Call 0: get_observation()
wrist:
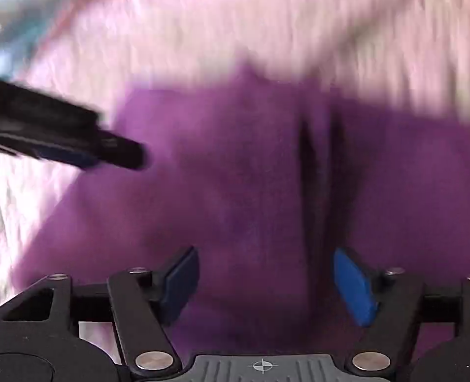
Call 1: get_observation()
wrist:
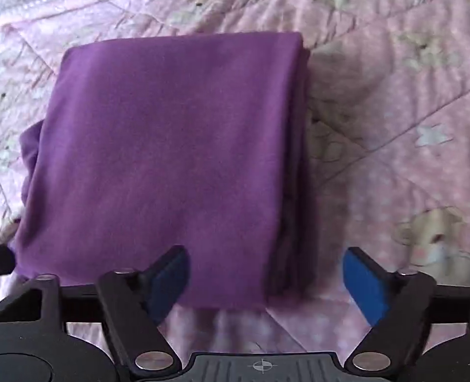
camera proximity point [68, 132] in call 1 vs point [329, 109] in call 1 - point [68, 132] in call 1
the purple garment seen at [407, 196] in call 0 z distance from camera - 0.202 metres
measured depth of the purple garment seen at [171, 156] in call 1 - 0.195 metres
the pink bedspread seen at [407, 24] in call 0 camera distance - 0.321 metres
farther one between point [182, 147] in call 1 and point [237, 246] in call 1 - point [182, 147] in call 1
